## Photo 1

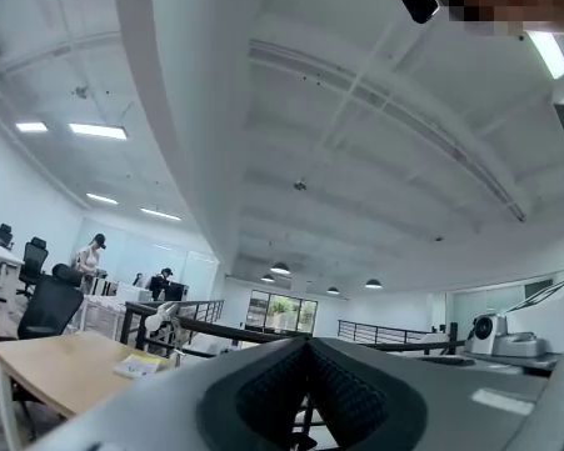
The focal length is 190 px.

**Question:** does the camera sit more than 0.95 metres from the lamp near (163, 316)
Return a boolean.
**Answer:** False

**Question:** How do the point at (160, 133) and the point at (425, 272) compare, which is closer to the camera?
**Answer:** The point at (160, 133)

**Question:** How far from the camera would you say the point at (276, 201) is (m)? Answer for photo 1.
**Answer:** About 4.78 metres

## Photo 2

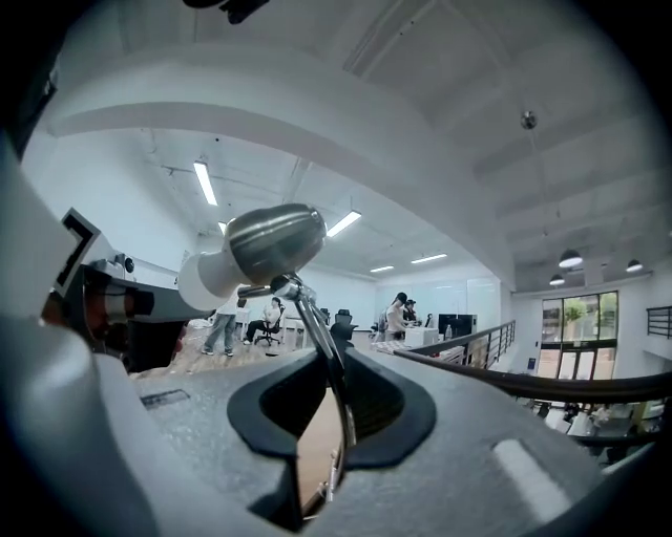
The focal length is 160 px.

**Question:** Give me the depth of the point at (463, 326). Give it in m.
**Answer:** About 2.77 metres

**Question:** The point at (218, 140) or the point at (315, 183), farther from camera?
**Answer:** The point at (315, 183)

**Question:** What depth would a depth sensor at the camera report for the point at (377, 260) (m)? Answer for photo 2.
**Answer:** About 6.28 metres

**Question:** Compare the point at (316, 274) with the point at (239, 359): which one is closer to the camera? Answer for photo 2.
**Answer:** The point at (239, 359)

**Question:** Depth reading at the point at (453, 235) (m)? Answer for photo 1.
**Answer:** About 4.02 metres

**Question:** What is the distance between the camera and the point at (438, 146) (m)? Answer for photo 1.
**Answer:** About 1.93 metres

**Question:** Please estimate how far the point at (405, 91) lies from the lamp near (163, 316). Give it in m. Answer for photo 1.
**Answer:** About 2.60 metres

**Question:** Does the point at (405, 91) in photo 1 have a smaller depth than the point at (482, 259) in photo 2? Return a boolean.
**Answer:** True

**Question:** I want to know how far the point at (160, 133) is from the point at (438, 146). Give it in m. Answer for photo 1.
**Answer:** About 2.98 metres

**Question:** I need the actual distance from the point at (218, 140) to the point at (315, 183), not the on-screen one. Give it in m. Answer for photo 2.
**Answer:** About 1.91 metres

